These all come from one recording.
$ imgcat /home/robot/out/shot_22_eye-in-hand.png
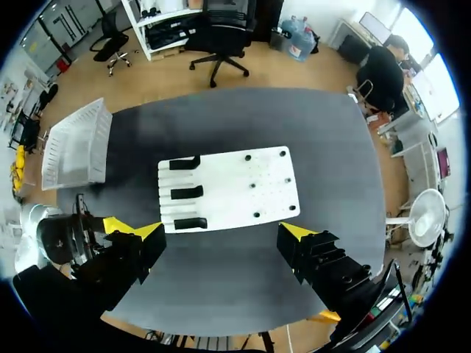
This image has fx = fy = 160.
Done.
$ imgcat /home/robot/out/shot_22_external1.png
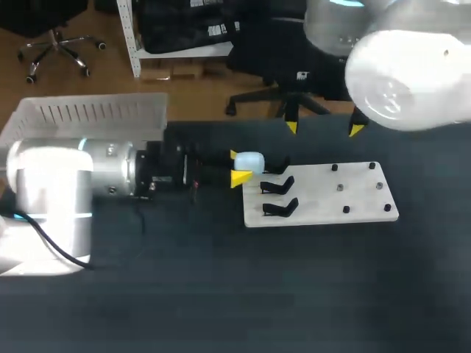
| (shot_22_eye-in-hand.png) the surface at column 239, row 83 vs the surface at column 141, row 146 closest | surface at column 141, row 146 |
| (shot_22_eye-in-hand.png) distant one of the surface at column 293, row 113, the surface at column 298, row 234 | surface at column 293, row 113 |
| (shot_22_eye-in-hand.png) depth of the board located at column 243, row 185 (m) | 0.32 |
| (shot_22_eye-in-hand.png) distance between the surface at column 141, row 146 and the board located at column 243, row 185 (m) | 0.27 |
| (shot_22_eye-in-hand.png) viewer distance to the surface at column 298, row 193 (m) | 0.32 |
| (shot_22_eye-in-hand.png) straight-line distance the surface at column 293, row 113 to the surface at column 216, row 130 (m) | 0.21 |
